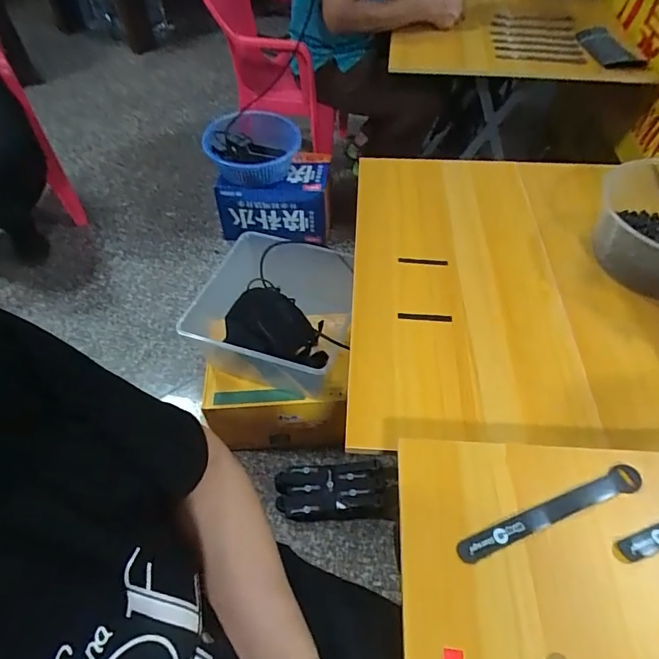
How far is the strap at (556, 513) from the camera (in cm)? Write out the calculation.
Opposite edges: (457, 553), (639, 473)
Physical span ≈ 18.8 cm
Span in the image = √((639 − 457)² + (553 − 473)²) = 199 px
Focal length ≈ 460 px
Depth = focal length × physical span ÷ span in the image = 460 × 18.8 ÷ 199 = 43.5 cm
